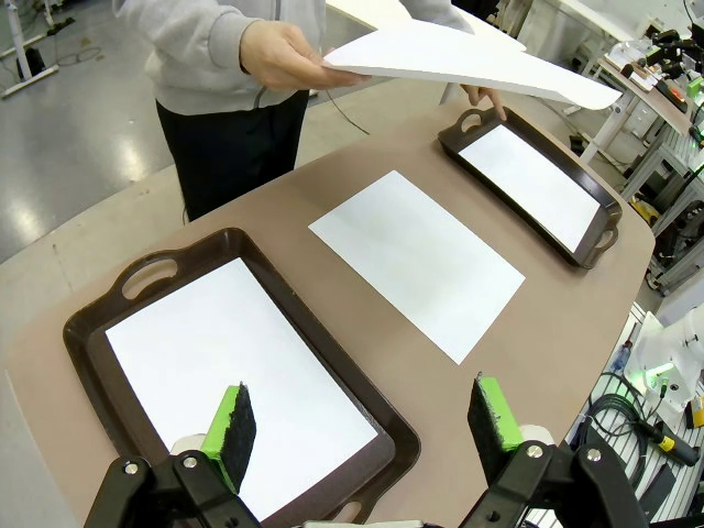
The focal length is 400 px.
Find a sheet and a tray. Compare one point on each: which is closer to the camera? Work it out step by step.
Sheet: at (407, 246), depth ≈ 60.4 cm
Tray: at (602, 233), depth ≈ 70.9 cm
Depths: 60.4 < 70.9
Answer: sheet
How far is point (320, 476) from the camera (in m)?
0.40
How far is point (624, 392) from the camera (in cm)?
69.1
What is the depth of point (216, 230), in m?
0.56
